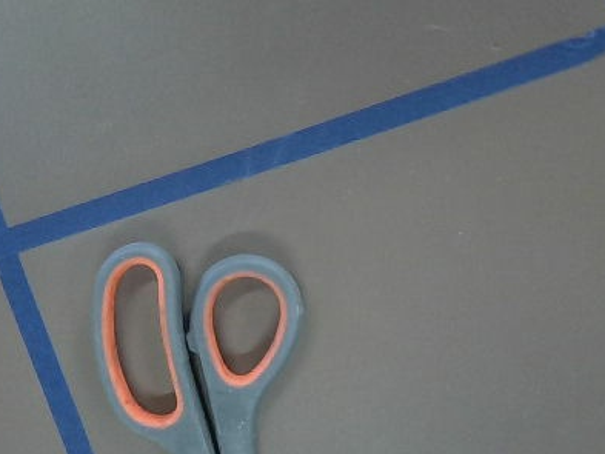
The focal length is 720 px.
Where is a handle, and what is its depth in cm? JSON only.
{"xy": [179, 431], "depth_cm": 26.7}
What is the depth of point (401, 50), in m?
0.252
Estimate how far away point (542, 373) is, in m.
0.268
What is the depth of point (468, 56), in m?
0.251
